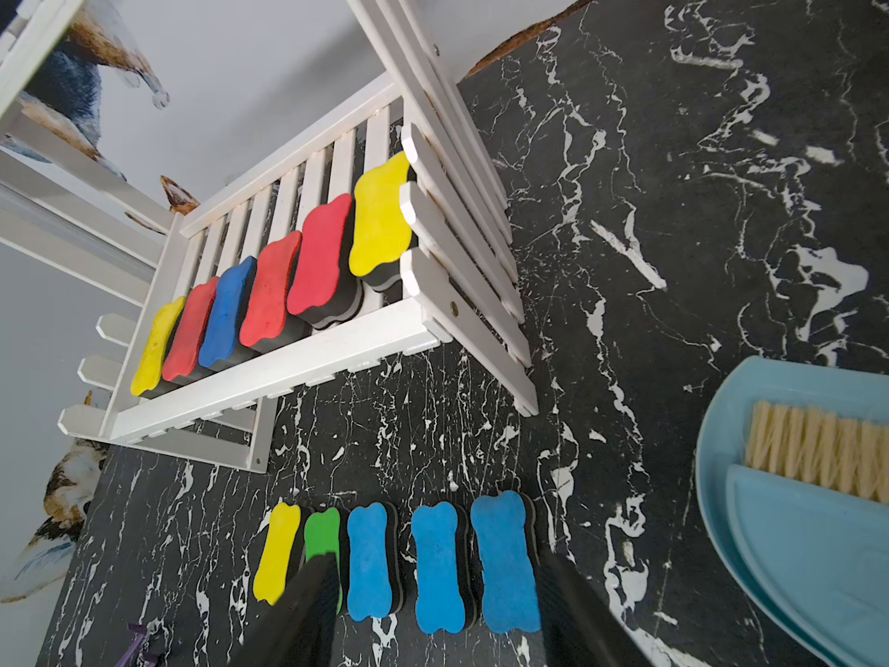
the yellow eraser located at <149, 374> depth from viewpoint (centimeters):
27.2
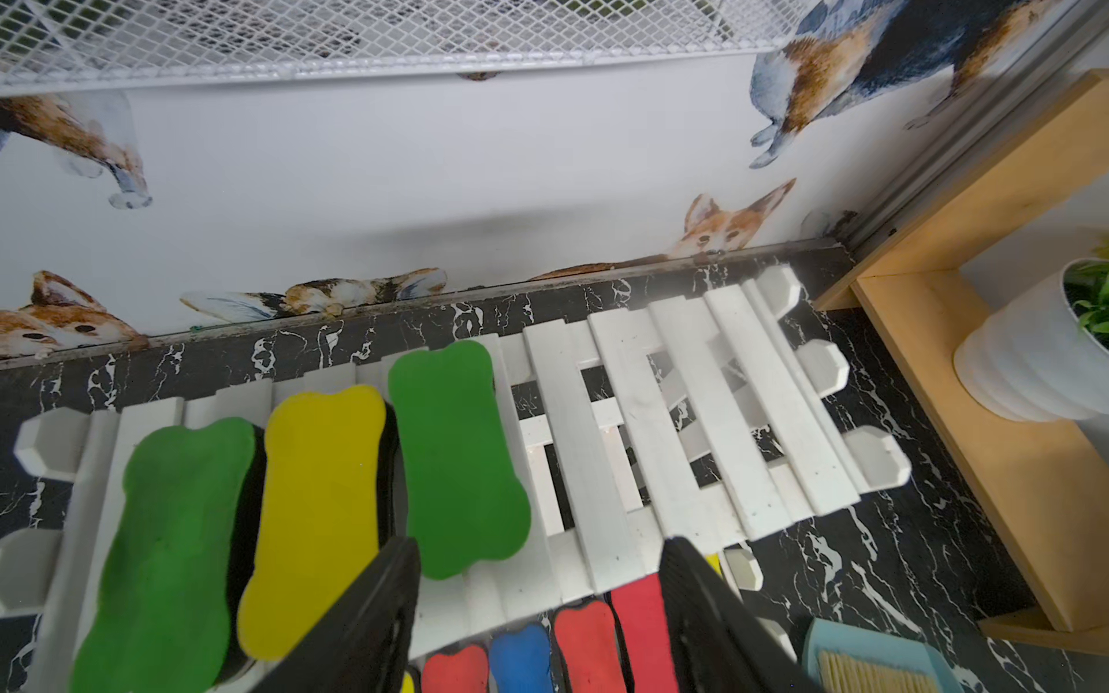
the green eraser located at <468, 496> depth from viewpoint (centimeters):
12.2
